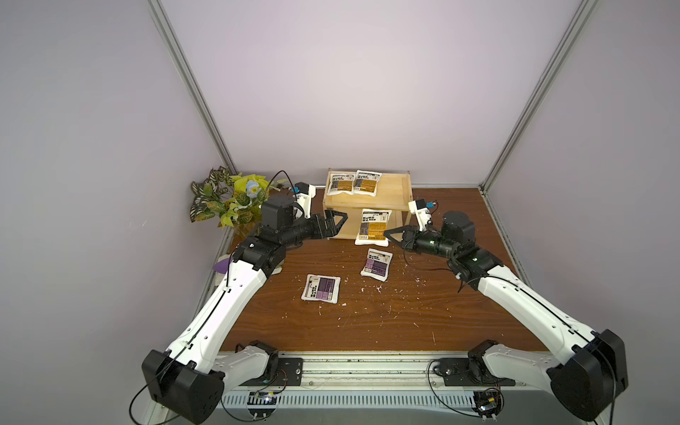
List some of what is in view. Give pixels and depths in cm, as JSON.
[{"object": "yellow coffee bag", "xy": [340, 183], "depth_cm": 93.3}, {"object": "yellow coffee bag", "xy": [366, 182], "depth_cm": 93.0}]
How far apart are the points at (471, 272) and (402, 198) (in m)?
0.406
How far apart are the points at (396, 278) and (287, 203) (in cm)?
56.4
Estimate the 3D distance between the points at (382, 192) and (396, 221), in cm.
21.5
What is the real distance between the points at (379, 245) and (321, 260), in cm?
34.6
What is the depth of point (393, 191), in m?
0.919
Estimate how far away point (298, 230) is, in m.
0.606
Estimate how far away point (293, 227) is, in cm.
59.8
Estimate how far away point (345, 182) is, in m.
0.931
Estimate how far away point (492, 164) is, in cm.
116.4
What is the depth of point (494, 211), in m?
1.212
